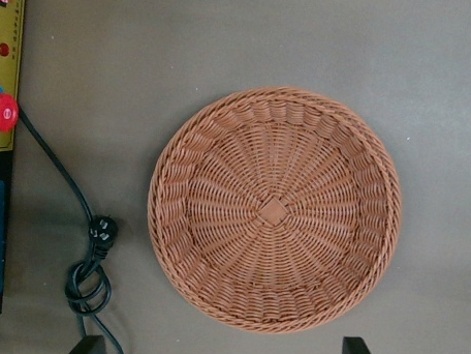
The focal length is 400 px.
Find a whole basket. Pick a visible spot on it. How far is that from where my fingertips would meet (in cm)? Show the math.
Where the fingertips would meet: pixel (227, 343), depth ≈ 16.3 cm
Whole basket: pixel (276, 194), depth ≈ 50.0 cm
Ahead = object depth - fingertip depth = 50.0 - 16.3 = 33.7 cm
Right of the fingertips ≈ 3.6 cm
Down from the fingertips ≈ -7.8 cm
Straight-line distance = √(ahead² + right² + down²) = √(33.7² + 3.6² + (-7.8)²) = 34.8 cm
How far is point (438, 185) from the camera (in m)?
0.508
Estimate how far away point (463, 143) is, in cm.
49.5
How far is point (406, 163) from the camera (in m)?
0.502
